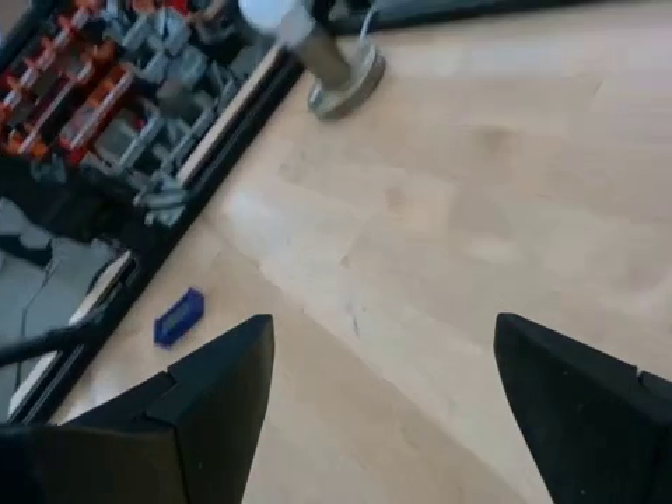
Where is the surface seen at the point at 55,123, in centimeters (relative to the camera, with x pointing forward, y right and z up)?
(192.4, -119.9, 54.7)

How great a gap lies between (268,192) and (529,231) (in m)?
0.315

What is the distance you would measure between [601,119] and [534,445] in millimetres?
249

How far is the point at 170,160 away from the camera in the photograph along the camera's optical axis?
2.097m

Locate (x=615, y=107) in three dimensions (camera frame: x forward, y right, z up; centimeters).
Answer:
(26.8, 16.8, 8.7)

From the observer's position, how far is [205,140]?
74.7 cm

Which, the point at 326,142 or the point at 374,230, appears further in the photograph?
the point at 326,142

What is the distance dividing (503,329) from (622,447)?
0.128 ft

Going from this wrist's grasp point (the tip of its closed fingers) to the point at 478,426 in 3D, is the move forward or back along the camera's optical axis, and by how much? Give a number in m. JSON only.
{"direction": "forward", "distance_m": 0.118}

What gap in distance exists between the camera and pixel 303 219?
43.5 centimetres

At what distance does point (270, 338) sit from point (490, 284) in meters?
0.194

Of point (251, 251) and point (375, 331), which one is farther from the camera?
point (251, 251)

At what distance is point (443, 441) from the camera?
9.24 inches

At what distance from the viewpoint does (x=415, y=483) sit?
23.3cm

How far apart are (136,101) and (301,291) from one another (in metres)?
1.975

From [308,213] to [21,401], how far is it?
51.6 cm

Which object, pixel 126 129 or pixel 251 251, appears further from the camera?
pixel 126 129

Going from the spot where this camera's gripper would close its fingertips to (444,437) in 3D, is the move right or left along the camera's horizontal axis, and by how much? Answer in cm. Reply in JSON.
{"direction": "right", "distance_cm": 4.5}

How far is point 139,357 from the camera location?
51.1 centimetres

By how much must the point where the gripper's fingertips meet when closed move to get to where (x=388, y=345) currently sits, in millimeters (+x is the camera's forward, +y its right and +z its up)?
(182, 22, -41)

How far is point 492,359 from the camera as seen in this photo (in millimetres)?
240

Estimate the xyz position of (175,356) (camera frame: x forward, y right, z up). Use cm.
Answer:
(46.0, -16.3, -10.6)

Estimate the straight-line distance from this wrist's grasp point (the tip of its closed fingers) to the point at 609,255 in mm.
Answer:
174

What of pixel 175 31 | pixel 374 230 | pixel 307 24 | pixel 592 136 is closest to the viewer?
pixel 592 136

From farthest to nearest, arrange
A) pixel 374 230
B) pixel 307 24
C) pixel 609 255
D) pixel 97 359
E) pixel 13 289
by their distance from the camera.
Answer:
pixel 13 289 → pixel 97 359 → pixel 307 24 → pixel 374 230 → pixel 609 255

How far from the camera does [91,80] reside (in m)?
1.915

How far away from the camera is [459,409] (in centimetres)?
23.7
